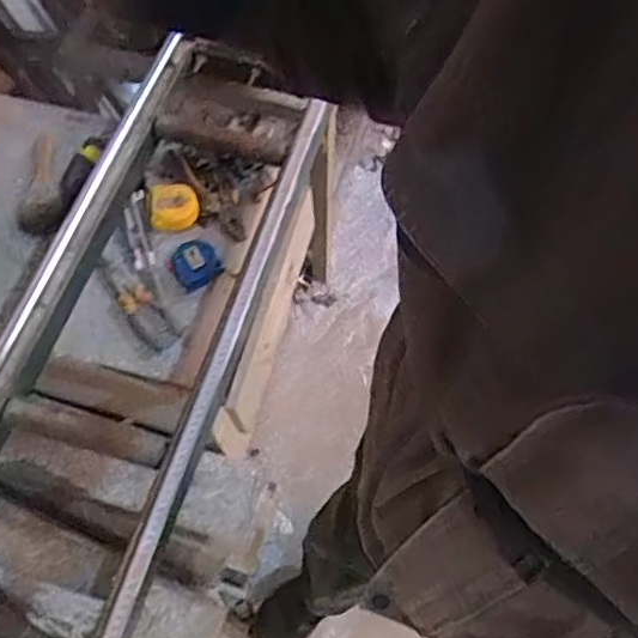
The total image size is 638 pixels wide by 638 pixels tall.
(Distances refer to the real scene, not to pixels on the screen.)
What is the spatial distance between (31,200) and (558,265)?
0.92 metres

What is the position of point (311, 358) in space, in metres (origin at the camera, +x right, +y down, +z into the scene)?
(-0.016, 0.091, 1.596)

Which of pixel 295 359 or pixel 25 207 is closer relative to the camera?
pixel 25 207

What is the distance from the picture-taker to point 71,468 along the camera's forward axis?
1135 mm

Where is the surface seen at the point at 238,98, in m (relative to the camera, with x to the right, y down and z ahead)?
(-0.130, -0.357, 1.115)

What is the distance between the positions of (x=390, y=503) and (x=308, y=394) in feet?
3.29

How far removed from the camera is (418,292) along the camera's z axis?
1.269ft

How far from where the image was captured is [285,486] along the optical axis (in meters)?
1.47

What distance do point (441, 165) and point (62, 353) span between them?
77.9 cm

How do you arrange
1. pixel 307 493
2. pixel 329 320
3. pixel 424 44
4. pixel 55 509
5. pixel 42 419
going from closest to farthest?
pixel 424 44, pixel 42 419, pixel 55 509, pixel 307 493, pixel 329 320

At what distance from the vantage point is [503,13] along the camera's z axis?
0.27m

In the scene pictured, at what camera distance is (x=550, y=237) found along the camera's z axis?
279 mm

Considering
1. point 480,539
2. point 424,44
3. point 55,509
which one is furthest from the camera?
point 55,509

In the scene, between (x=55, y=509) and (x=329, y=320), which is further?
(x=329, y=320)

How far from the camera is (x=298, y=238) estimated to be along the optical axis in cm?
116.5

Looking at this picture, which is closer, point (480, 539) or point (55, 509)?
point (480, 539)

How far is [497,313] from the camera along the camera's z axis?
0.994 feet

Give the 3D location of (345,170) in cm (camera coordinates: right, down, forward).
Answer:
(6.6, -37.1, 171.8)

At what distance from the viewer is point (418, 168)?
0.30 m

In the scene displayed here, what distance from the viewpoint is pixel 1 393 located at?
0.84 metres

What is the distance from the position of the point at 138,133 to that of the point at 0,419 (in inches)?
17.46

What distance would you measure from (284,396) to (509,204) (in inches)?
50.94

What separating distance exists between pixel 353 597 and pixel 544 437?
972mm
